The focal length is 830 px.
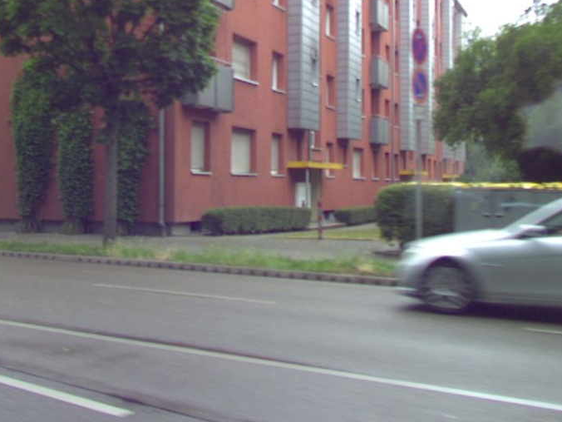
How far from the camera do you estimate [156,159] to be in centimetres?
2063

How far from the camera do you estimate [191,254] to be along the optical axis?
15.3m

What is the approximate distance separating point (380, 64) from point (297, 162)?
471 inches

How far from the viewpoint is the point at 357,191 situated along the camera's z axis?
37.6 meters

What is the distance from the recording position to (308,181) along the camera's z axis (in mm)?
30722

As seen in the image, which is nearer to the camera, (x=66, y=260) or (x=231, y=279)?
(x=231, y=279)

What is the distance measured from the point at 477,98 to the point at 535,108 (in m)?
1.65

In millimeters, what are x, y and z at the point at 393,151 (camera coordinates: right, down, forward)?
(5818, -3042, 44371)

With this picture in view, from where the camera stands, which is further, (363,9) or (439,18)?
(439,18)

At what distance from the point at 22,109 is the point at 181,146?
186 inches

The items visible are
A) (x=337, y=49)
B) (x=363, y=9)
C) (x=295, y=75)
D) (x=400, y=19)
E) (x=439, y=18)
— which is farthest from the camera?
(x=439, y=18)

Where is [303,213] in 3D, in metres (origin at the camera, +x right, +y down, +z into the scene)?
(0.66, 0.05, 26.84)

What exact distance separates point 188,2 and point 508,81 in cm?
1183

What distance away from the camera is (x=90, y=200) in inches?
836

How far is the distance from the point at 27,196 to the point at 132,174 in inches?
133

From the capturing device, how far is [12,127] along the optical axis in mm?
22086

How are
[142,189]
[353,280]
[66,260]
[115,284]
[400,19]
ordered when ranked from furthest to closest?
[400,19] > [142,189] > [66,260] > [353,280] > [115,284]

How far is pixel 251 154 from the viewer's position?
84.6 ft

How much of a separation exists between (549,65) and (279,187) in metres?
9.23

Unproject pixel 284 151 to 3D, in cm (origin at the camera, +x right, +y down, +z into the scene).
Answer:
(10, -196, 2831)

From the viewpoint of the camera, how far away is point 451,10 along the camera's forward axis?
2403 inches

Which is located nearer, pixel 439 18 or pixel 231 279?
pixel 231 279

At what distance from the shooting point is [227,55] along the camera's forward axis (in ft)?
76.8
